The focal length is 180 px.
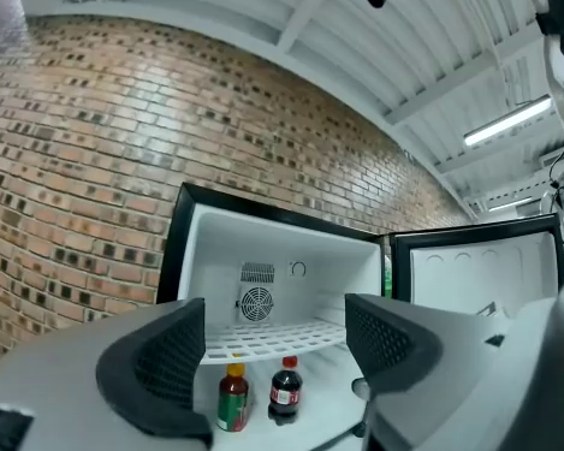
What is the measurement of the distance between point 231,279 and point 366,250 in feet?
1.03

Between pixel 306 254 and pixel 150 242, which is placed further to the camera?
pixel 150 242

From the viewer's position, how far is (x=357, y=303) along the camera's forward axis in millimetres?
85

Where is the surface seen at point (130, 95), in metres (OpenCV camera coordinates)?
(-0.680, -0.569, 0.542)

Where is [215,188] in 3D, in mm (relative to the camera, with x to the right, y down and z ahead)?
(-268, -149, 696)

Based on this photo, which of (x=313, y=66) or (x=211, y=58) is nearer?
(x=211, y=58)

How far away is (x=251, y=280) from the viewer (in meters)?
0.44

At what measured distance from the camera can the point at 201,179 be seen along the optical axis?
0.67 metres

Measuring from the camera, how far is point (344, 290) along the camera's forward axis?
42.9 centimetres

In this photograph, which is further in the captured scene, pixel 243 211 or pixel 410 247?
pixel 410 247

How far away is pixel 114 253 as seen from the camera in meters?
0.48

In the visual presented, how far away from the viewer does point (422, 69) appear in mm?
1143

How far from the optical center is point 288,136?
939mm

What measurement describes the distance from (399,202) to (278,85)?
1374 millimetres

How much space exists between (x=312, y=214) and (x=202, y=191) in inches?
29.89

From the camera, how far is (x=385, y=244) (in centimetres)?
39.3

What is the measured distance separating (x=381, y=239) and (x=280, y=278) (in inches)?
10.63
